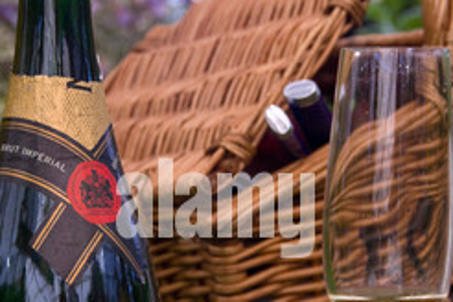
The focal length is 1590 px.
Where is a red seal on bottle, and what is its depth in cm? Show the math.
Location: (94, 192)
Edges: (83, 162), (107, 223)
Span in the image = sqrt((107 - 83)^2 + (223 - 162)^2) = 66 px
True span ≈ 2.9 cm
Depth = focal length * true span / span in the image = 1590 * 2.9 / 66 = 69.9 cm
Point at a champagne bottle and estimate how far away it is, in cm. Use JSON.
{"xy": [56, 232], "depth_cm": 69.0}
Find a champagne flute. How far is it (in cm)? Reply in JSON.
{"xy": [391, 207], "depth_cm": 65.0}
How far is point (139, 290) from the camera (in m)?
0.72
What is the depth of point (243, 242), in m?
0.79
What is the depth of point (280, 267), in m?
0.78
